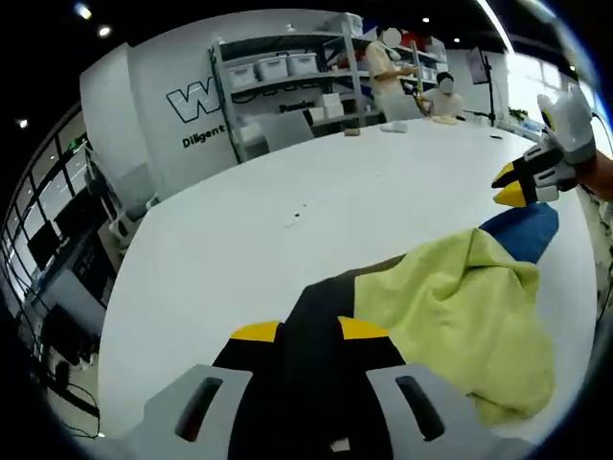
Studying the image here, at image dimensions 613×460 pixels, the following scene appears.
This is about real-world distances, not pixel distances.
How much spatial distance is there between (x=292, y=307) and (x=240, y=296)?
0.245 feet

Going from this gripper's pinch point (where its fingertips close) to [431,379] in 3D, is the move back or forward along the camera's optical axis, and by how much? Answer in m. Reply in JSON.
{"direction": "back", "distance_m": 0.078}

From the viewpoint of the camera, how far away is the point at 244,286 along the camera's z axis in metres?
0.261

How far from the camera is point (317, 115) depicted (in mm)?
2003

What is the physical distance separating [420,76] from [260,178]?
143.56 inches

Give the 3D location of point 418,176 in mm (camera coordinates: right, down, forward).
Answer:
(256, -128, 427)

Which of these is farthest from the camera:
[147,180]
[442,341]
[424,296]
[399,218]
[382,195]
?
[147,180]

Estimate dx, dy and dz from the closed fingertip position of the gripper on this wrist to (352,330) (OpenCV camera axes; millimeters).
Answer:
(22, -3, -37)

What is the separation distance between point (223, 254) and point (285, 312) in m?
0.174

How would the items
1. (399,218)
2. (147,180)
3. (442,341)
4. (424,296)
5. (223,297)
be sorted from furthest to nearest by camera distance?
(147,180), (399,218), (223,297), (424,296), (442,341)

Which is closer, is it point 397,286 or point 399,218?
point 397,286

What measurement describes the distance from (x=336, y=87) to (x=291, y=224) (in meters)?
2.941

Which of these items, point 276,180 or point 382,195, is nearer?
point 382,195

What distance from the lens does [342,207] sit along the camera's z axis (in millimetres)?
374

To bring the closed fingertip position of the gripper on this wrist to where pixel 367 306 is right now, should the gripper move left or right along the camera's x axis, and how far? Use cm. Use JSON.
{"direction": "right", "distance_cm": 5.9}

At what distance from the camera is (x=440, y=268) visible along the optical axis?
19.0 centimetres

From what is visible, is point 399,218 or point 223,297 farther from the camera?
point 399,218

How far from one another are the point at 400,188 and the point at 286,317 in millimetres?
338

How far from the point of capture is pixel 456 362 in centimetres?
11.9

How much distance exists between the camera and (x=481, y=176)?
0.381m

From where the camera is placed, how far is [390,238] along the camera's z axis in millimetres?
282

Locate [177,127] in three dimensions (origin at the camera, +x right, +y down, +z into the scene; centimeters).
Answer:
(-152.1, -116.5, 173.3)

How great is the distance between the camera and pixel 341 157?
24.61 inches

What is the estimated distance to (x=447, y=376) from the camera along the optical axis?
112 mm

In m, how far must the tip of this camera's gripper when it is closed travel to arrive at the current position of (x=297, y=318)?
0.078

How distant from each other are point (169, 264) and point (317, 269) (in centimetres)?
30.7

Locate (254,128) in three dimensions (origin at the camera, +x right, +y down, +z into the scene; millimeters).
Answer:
(-515, -919, 1635)
